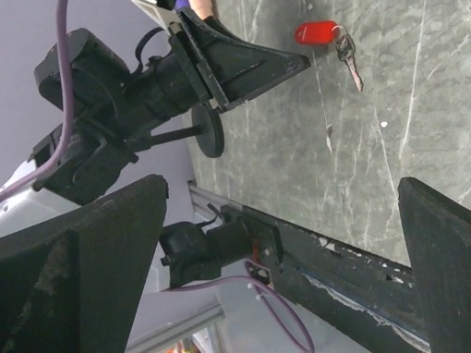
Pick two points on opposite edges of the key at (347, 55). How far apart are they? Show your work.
Physical size ≈ 6.4 cm
Edges: (338, 25), (358, 91)
Size in the image = sqrt((358 - 338)^2 + (91 - 25)^2) = 69 px
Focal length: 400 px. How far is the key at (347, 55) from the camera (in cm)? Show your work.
Depth = focal length * physical size / size in the image = 400 * 6.4 / 69 = 37.1 cm
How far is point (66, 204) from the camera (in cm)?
39.6
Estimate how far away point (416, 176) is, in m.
0.335
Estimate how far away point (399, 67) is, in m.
0.325
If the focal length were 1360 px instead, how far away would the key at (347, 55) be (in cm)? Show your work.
Depth = focal length * physical size / size in the image = 1360 * 6.4 / 69 = 126.1 cm
